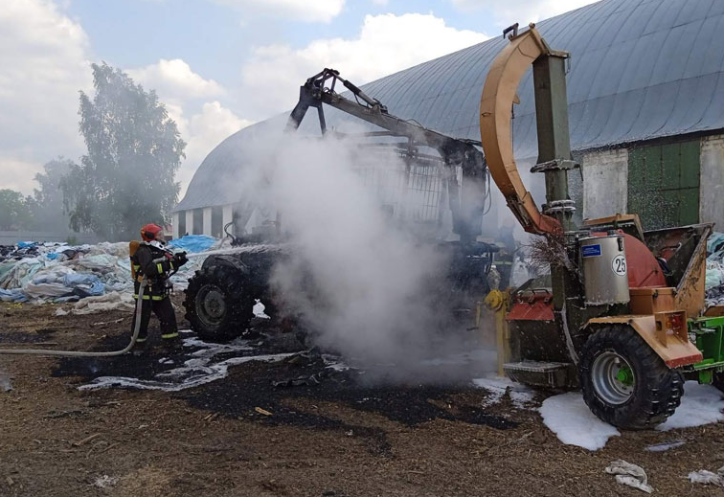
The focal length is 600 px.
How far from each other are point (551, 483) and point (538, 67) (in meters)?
3.46

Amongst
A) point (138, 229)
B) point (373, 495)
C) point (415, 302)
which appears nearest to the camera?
point (373, 495)

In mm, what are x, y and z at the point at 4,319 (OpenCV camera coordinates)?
(-6706, 1328, 11247)

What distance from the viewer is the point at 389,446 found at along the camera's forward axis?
13.2 ft

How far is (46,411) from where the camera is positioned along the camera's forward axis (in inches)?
194

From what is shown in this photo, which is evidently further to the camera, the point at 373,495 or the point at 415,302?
the point at 415,302

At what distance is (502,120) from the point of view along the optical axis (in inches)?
192

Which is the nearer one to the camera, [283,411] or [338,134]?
[283,411]

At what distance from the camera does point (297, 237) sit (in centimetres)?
744

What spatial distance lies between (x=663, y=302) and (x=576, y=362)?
2.75 ft

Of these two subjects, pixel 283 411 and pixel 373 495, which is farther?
pixel 283 411

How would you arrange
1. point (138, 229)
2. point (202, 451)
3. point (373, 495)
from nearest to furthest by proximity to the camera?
point (373, 495) → point (202, 451) → point (138, 229)

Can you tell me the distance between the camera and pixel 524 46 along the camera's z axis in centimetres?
500

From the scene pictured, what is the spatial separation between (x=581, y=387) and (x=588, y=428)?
1.26ft

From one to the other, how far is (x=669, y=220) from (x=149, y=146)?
1379 inches

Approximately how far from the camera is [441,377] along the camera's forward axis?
5.98 meters

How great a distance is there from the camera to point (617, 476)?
3.48 m

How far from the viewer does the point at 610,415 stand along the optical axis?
4.29m

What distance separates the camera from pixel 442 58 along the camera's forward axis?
22.7 metres

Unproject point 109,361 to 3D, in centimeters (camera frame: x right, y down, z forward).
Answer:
(-295, 132, 701)

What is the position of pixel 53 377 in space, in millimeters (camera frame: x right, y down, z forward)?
(-3197, 1338, 6210)

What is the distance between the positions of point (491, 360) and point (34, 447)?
4.52 meters

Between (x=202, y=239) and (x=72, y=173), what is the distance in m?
23.6
